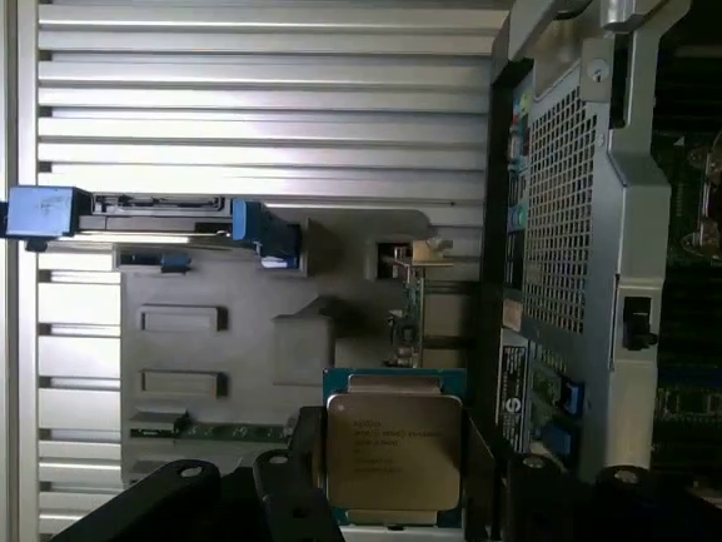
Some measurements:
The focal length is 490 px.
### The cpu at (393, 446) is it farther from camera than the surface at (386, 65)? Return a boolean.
False

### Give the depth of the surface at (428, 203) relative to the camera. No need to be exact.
~14 inches

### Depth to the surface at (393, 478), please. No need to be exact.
~5 inches

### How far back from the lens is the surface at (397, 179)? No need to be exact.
~14 inches

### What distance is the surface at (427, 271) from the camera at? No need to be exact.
~14 inches

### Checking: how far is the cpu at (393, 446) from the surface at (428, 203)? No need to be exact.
~9 inches

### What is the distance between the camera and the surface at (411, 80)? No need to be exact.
~14 inches

